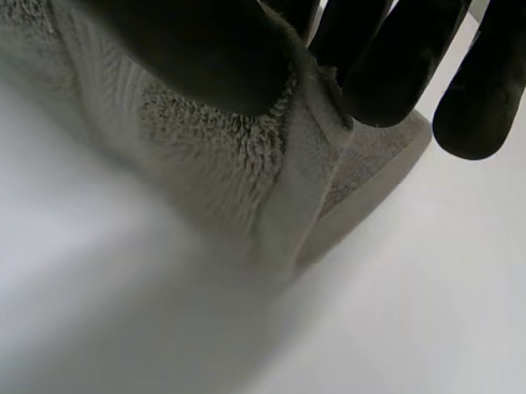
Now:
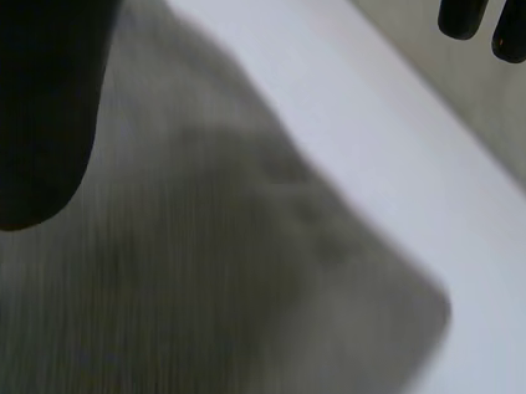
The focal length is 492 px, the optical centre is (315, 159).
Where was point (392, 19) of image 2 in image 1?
out of view
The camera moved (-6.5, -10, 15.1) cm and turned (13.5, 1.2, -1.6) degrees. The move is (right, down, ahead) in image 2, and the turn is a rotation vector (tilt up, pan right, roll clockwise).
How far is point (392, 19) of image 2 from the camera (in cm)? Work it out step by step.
In image 1: out of view, so can't triangulate
Depth by eye ≈ 70.0 cm
